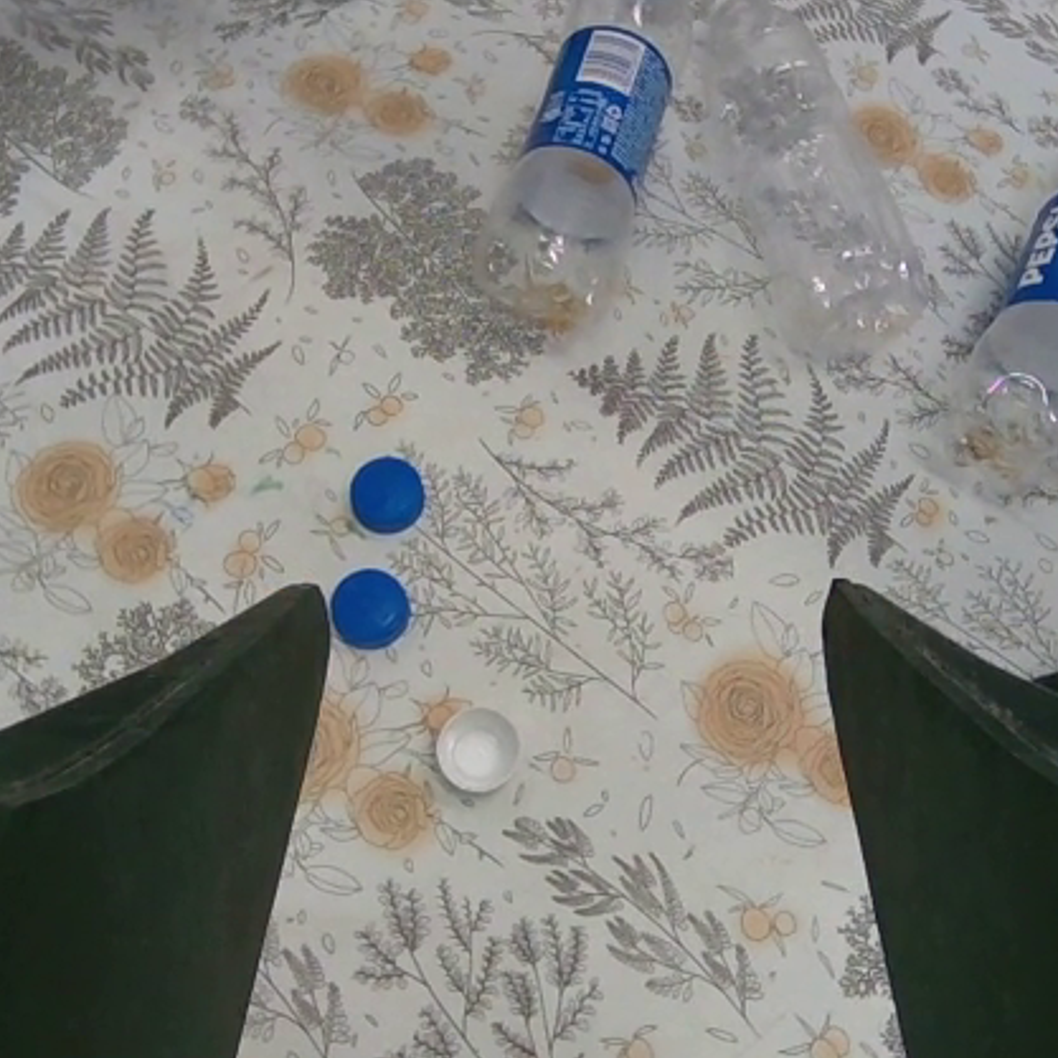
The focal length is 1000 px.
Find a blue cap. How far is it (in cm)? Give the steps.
Pixel: (366, 605)
Endpoints: (370, 569), (370, 650)
Apparent span = 650 − 569 = 81 px
Actual span ≈ 3.1 cm
Depth = focal length × actual span / apparent span = 1000 × 3.1 / 81 = 38.3 cm
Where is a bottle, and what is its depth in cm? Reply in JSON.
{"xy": [1036, 389], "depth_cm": 41.6}
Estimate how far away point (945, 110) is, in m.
0.534
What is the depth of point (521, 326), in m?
0.454
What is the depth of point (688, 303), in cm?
46.8
